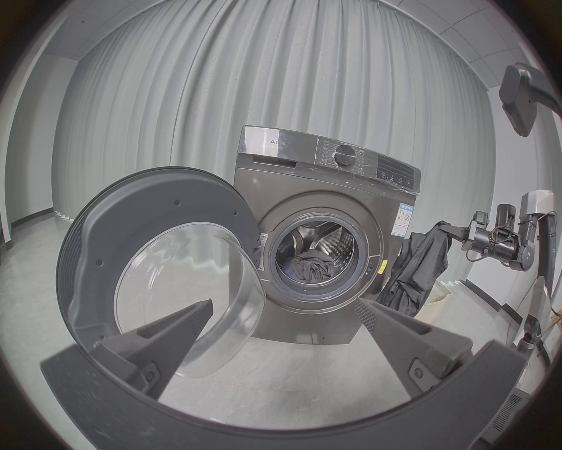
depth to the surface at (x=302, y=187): 418 mm
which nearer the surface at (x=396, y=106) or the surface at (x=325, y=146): the surface at (x=325, y=146)
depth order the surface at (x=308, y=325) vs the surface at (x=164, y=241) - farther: the surface at (x=308, y=325)
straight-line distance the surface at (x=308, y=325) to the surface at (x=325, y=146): 670 mm
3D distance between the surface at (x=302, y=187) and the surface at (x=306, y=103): 767 mm
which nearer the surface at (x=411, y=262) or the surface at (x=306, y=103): the surface at (x=411, y=262)
